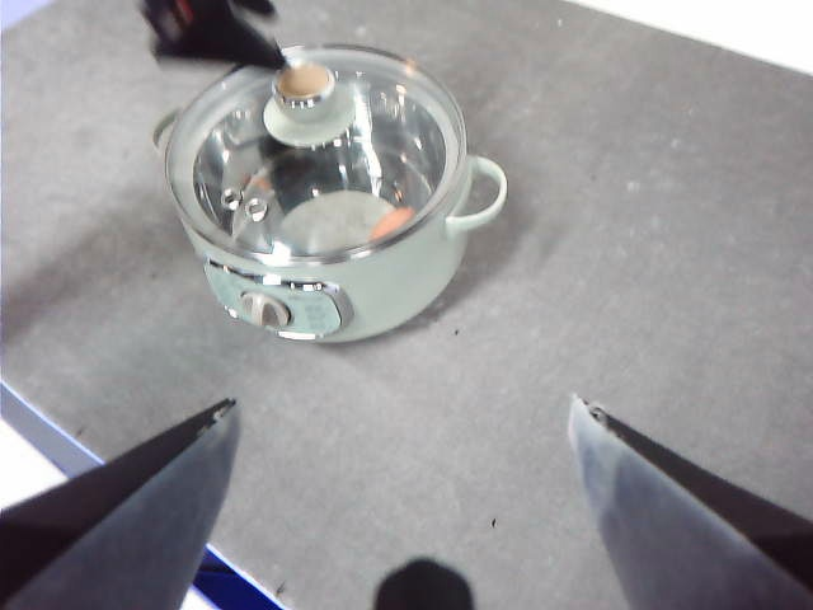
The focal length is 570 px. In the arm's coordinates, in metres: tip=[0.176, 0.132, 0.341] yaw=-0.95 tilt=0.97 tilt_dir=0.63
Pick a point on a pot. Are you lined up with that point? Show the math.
Pot: pixel (382, 286)
Going straight down, the gripper lands at: (417, 600)
Error right in the picture: about -0.029 m
Error up in the picture: about 0.202 m
Picture right, in the arm's axes = (cos(yaw), sin(yaw)) = (cos(-0.95), sin(-0.95)) = (0.582, -0.813)
Picture up, in the arm's axes = (-sin(yaw), cos(yaw)) = (0.813, 0.582)
Move = error right * picture right + error up * picture up = -0.029 * (0.582, -0.813) + 0.202 * (0.813, 0.582) = (0.147, 0.141) m
New position = tip + move = (0.176, 0.132) + (0.147, 0.141) = (0.323, 0.273) m
Distance to move = sqrt(0.147^2 + 0.141^2) = 0.204 m
Lined up (within 0.02 m)? 0.204 >= 0.02, so no
